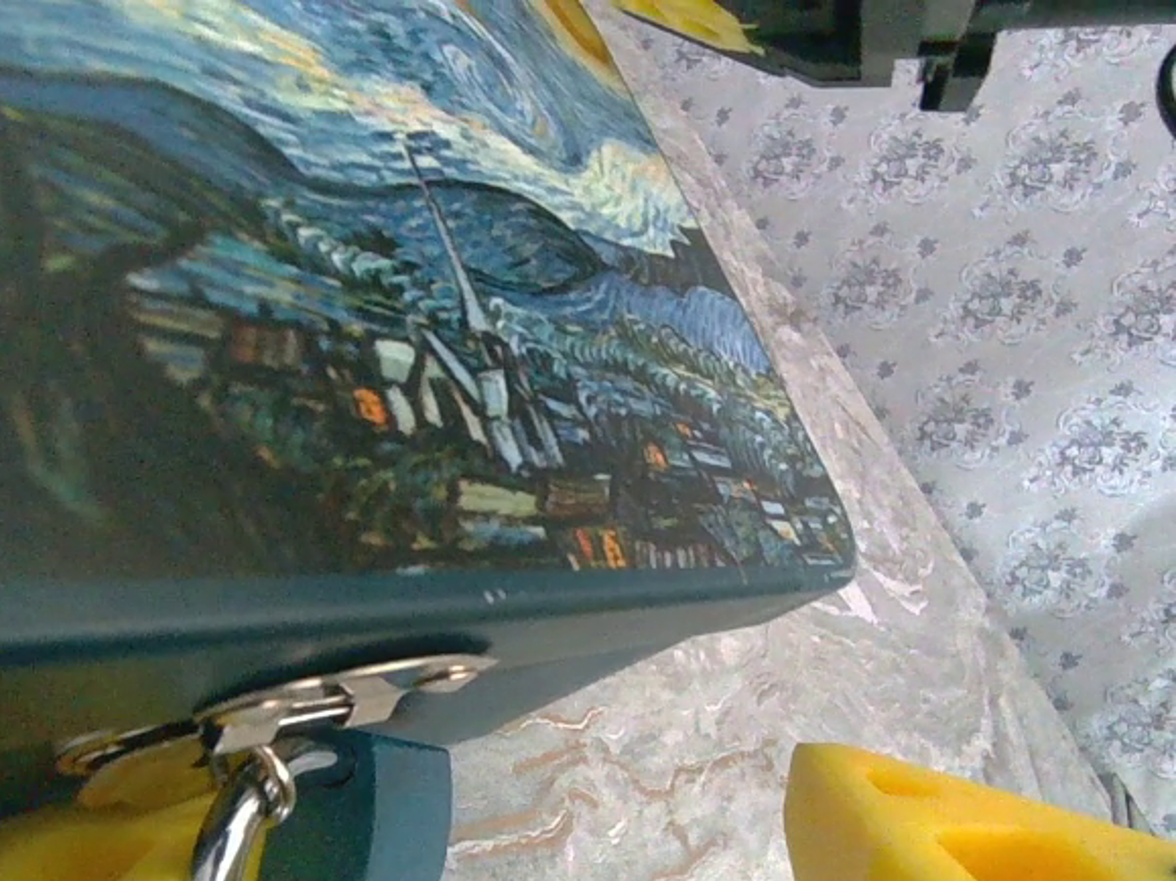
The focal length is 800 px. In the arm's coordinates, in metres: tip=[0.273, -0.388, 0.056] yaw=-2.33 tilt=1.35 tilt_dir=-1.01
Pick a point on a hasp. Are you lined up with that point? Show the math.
Hasp: pixel (313, 699)
Where the gripper would land if lowered straight down: (322, 870)
Gap right in the image ≈ -0.037 m
Gap up in the image ≈ -0.008 m (measured in the arm's xy plane; from this camera angle, the point appears above the landing spot)
Image right, in the arm's axes = (cos(yaw), sin(yaw)) = (cos(-2.33), sin(-2.33)) = (-0.688, -0.725)
Image up, in the arm's axes = (-sin(yaw), cos(yaw)) = (0.725, -0.688)
Move = gap right * image right + gap up * image up = -0.037 * (-0.688, -0.725) + (-0.008) * (0.725, -0.688) = (0.020, 0.032) m
Goal = tip + move = (0.273, -0.388) + (0.020, 0.032) = (0.293, -0.356) m
Distance to move = sqrt(0.020^2 + 0.032^2) = 0.038 m
Lined up (within 0.02 m)? 0.038 >= 0.02, so no
